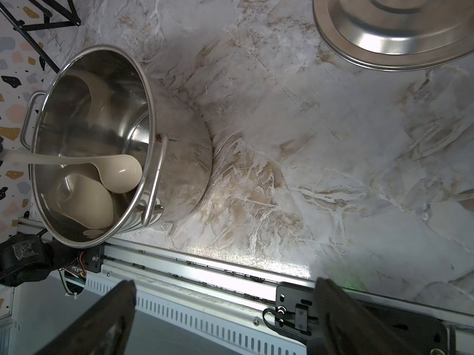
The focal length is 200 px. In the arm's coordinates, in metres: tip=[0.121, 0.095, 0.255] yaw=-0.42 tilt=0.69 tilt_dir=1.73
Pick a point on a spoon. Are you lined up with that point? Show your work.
Spoon: pixel (119, 168)
Where the gripper would land if lowered straight down: (290, 225)
Error right in the image: about -0.304 m
Error up in the image: about 0.091 m
Image right, in the arm's axes = (cos(yaw), sin(yaw)) = (cos(-0.42), sin(-0.42)) = (0.913, -0.408)
Image up, in the arm's axes = (-sin(yaw), cos(yaw)) = (0.408, 0.913)
Move = error right * image right + error up * image up = -0.304 * (0.913, -0.408) + 0.091 * (0.408, 0.913) = (-0.240, 0.207) m
Target = tip + move = (0.121, 0.095) + (-0.240, 0.207) = (-0.119, 0.302) m
Distance to move = sqrt((-0.240)^2 + 0.207^2) = 0.317 m
Lined up (within 0.02 m)? 0.317 >= 0.02, so no
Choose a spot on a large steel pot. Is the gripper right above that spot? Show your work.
Large steel pot: pixel (78, 128)
Where the gripper would land if lowered straight down: (290, 225)
Error right in the image: about -0.363 m
Error up in the image: about 0.158 m
Image right, in the arm's axes = (cos(yaw), sin(yaw)) = (cos(-0.42), sin(-0.42)) = (0.913, -0.408)
Image up, in the arm's axes = (-sin(yaw), cos(yaw)) = (0.408, 0.913)
Move = error right * image right + error up * image up = -0.363 * (0.913, -0.408) + 0.158 * (0.408, 0.913) = (-0.267, 0.292) m
Target = tip + move = (0.121, 0.095) + (-0.267, 0.292) = (-0.146, 0.387) m
Distance to move = sqrt((-0.267)^2 + 0.292^2) = 0.396 m
Lined up (within 0.02 m)? 0.396 >= 0.02, so no
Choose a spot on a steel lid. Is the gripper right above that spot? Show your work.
Steel lid: pixel (388, 35)
Where the gripper would land if lowered straight down: (290, 225)
Error right in the image: about 0.137 m
Error up in the image: about 0.253 m
Image right, in the arm's axes = (cos(yaw), sin(yaw)) = (cos(-0.42), sin(-0.42)) = (0.913, -0.408)
Image up, in the arm's axes = (-sin(yaw), cos(yaw)) = (0.408, 0.913)
Move = error right * image right + error up * image up = 0.137 * (0.913, -0.408) + 0.253 * (0.408, 0.913) = (0.228, 0.175) m
Target = tip + move = (0.121, 0.095) + (0.228, 0.175) = (0.349, 0.270) m
Distance to move = sqrt(0.228^2 + 0.175^2) = 0.287 m
Lined up (within 0.02 m)? 0.287 >= 0.02, so no
